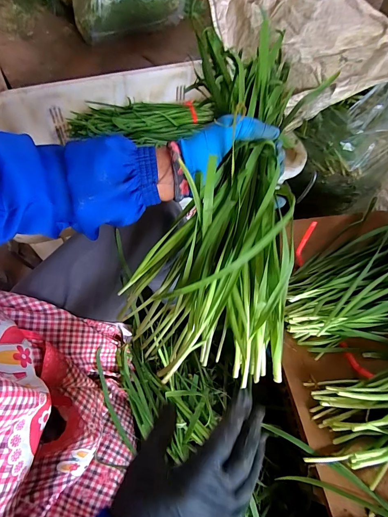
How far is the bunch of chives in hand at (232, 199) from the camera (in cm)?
33.0
